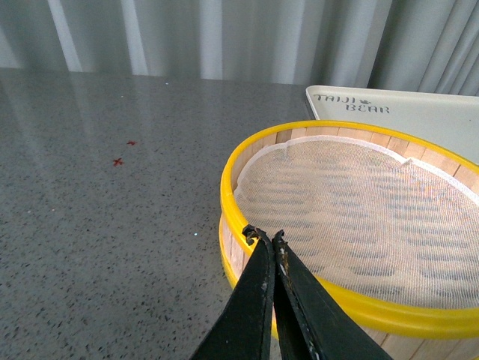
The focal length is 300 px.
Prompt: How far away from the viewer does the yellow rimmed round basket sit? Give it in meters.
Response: 0.25 m

